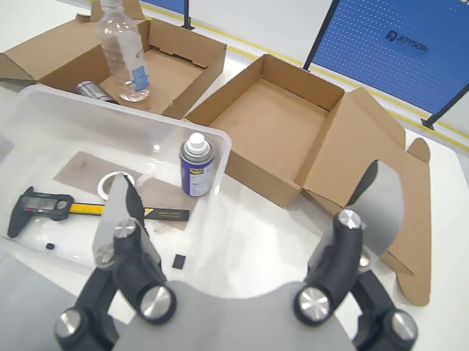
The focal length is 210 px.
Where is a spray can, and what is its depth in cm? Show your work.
Position in the image: (196, 152)
Edges: (180, 165), (213, 165)
Size in pixels = 213 - 180 = 33 px
Physical size ≈ 4.0 cm
Depth = focal length * physical size / size in pixels = 210 * 4.0 / 33 = 25.5 cm
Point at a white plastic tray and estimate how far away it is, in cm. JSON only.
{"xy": [26, 143], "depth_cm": 28.7}
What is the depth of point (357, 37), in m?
1.837
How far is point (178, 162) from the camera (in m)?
0.347
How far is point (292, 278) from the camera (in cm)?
28.2
